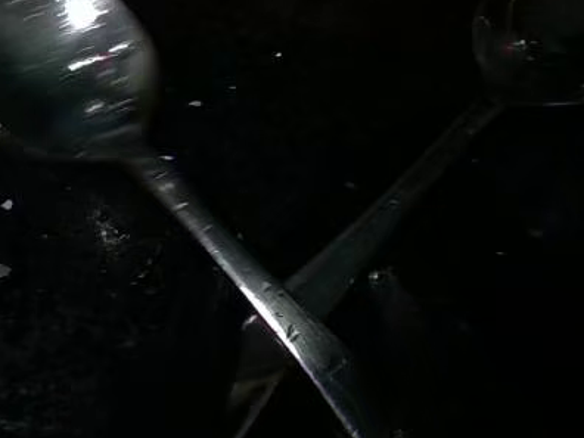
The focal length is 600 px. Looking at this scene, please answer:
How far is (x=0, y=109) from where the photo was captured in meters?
0.120

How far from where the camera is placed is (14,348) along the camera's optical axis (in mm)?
114

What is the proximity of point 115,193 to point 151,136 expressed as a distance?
18 mm

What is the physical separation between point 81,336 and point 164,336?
0.039 meters

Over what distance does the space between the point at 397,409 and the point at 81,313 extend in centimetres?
6.7

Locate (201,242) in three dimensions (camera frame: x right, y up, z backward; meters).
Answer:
(-0.017, -0.004, -0.110)

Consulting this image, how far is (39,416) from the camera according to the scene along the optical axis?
10.9cm

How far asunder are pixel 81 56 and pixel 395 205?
7.1 centimetres

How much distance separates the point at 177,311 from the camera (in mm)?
90

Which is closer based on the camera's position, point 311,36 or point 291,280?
point 291,280

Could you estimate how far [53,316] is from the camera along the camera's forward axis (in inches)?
4.63

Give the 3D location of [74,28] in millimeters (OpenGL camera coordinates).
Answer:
(-45, 40, -122)

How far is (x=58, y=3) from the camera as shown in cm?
12.2

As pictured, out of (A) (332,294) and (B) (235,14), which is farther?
(B) (235,14)

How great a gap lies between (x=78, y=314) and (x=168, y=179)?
3.3cm

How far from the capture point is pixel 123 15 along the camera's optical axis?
12.4cm

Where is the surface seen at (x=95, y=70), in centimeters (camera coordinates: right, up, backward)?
(-4.1, 3.1, -12.2)

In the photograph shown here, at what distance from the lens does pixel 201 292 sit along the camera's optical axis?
0.093 metres

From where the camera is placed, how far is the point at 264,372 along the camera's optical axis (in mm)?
97

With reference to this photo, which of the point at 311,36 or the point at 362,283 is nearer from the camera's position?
the point at 362,283
